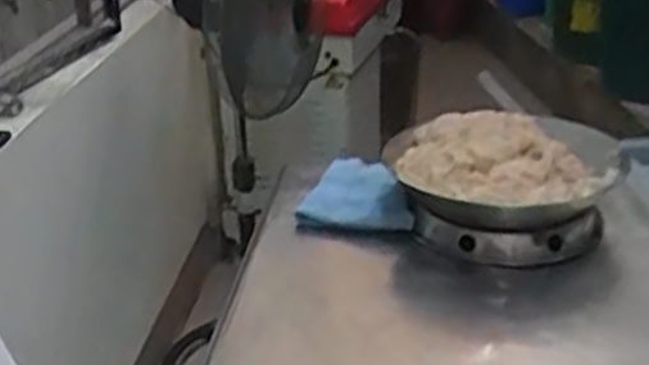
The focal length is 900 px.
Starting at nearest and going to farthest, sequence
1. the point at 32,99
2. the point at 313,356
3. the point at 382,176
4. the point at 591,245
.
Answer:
1. the point at 313,356
2. the point at 591,245
3. the point at 382,176
4. the point at 32,99

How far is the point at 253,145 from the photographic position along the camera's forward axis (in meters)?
2.322

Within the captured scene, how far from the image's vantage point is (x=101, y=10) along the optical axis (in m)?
2.030

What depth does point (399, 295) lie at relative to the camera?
101.0 cm

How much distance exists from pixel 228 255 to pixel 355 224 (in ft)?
5.443

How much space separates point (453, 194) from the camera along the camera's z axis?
3.348 ft

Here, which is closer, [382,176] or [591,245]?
[591,245]

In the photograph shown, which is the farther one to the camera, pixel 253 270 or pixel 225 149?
pixel 225 149

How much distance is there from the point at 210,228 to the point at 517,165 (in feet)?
5.804

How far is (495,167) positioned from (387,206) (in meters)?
0.150

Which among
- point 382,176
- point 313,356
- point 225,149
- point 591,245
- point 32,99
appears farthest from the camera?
point 225,149

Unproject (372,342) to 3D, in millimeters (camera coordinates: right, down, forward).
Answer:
(49, 163, 919)

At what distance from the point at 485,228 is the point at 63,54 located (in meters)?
1.189

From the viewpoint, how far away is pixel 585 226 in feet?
3.500

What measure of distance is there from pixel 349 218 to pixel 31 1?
173.8 centimetres

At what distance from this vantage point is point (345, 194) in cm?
117.9

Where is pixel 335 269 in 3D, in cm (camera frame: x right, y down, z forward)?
(1.3, 10.4, 107.9)

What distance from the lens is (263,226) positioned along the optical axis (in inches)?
46.97

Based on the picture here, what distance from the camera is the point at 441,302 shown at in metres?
0.994

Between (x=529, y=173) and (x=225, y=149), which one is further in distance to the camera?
(x=225, y=149)

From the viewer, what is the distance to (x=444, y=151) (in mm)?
1084

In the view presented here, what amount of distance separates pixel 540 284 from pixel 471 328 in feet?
0.375

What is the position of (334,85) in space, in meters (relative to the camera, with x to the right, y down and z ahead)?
(0.026, -0.260, 2.396)
